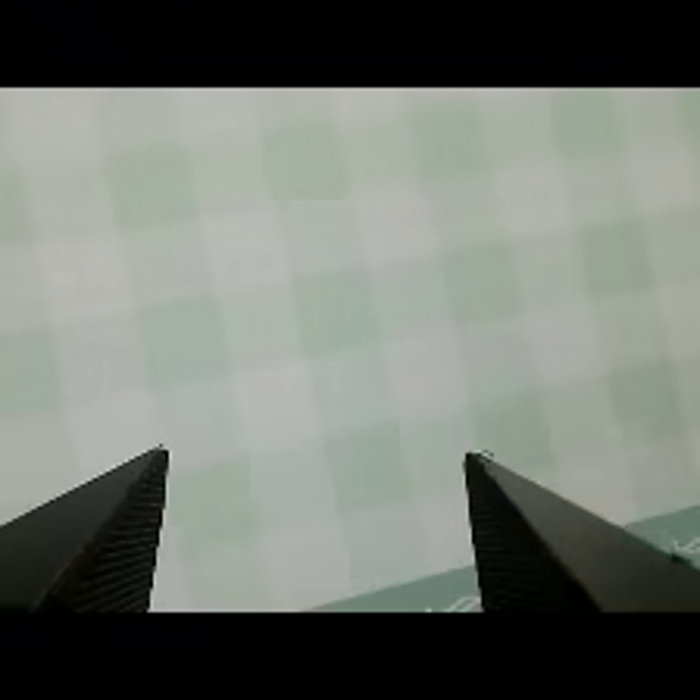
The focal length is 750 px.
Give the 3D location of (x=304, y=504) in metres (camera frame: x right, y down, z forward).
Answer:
(-0.011, 0.070, 0.370)

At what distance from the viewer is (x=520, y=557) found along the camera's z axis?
99 millimetres

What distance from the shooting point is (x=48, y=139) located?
1.181ft

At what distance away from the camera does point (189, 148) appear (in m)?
0.371

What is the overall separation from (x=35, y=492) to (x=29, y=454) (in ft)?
0.058

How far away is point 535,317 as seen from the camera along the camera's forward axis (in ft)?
1.301

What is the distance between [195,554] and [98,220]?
0.550 feet

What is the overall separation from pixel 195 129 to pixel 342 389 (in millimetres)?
148

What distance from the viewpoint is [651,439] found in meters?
0.404

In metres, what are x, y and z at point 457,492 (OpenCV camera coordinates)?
(0.067, 0.067, 0.384)

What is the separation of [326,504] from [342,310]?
97 millimetres

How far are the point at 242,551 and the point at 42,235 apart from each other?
17.9cm

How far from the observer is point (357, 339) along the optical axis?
1.247 ft

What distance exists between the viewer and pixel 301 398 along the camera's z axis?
37.4 cm

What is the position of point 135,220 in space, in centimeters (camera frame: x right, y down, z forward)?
(-9.3, -6.9, 36.5)

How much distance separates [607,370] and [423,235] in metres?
0.123

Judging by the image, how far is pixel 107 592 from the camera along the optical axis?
9.6cm

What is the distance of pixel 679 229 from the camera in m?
0.413
